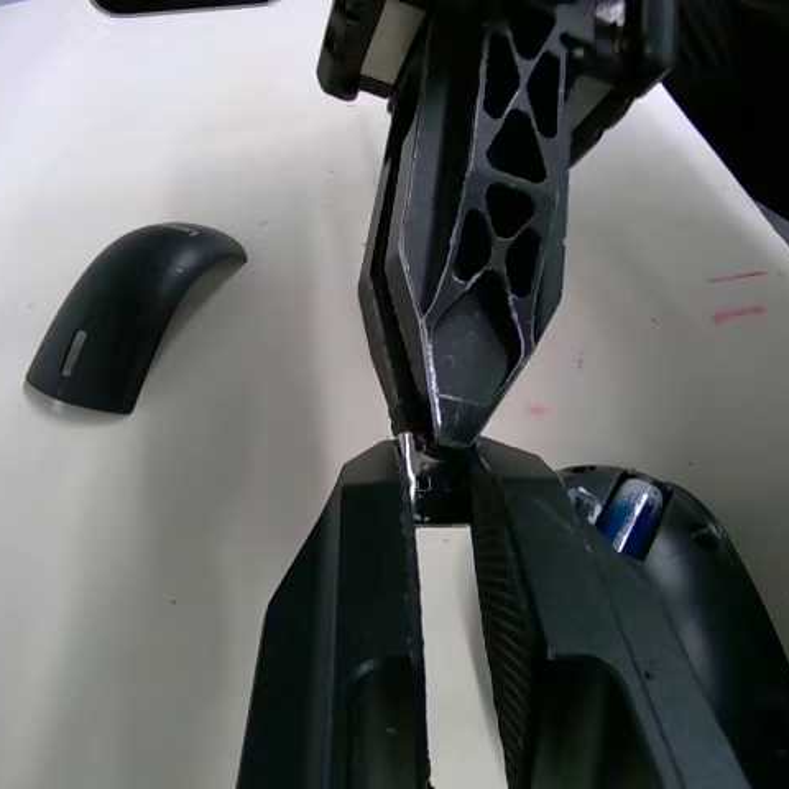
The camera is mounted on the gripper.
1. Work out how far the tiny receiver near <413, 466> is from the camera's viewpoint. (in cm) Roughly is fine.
9 centimetres
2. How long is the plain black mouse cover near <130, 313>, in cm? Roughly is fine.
10 centimetres
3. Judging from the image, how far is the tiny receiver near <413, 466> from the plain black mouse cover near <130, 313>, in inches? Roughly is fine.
8 inches
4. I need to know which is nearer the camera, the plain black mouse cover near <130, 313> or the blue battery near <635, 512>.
the blue battery
